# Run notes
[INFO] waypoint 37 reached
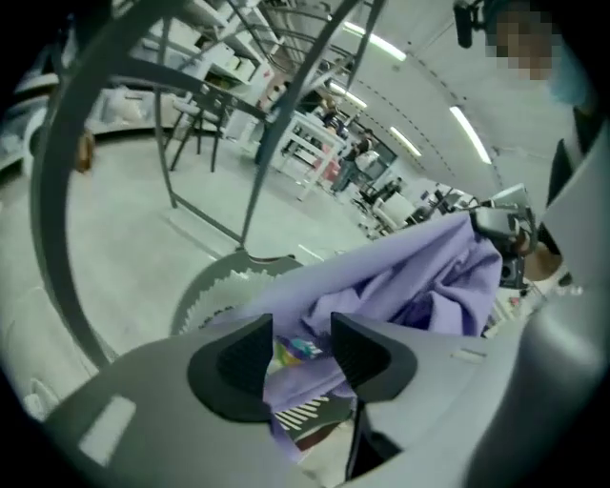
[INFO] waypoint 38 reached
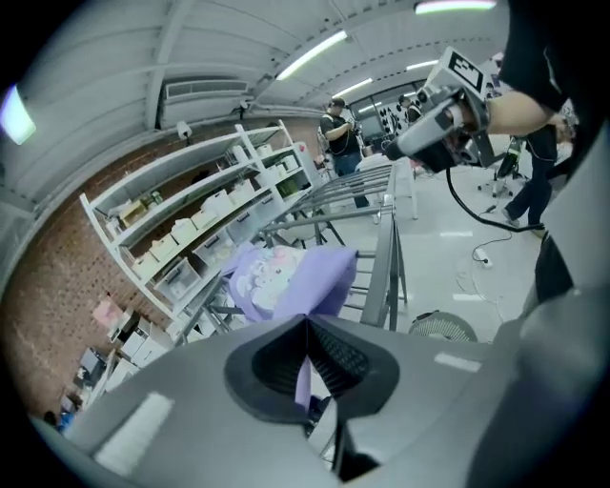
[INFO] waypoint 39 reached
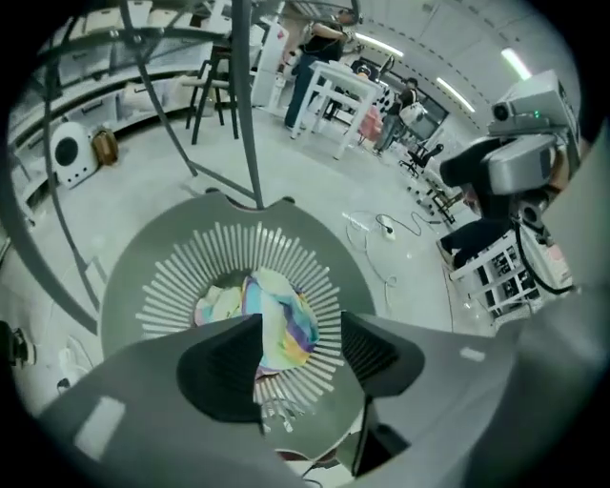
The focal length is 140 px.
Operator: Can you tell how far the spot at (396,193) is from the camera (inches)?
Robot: approximately 56.4 inches
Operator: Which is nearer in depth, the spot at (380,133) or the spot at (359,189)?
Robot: the spot at (359,189)
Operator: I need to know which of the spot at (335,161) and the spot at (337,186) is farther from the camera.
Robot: the spot at (335,161)
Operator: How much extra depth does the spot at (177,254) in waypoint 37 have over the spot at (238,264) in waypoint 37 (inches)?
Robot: approximately 6.8 inches
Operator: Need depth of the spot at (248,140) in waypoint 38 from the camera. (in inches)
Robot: approximately 66.5 inches
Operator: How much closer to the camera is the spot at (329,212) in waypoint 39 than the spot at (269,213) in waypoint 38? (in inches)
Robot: 46.2 inches
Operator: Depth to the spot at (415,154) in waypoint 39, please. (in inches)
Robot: approximately 103.7 inches
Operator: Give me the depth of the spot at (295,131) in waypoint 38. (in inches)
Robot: approximately 134.4 inches
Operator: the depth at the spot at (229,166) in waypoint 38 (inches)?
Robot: approximately 81.6 inches
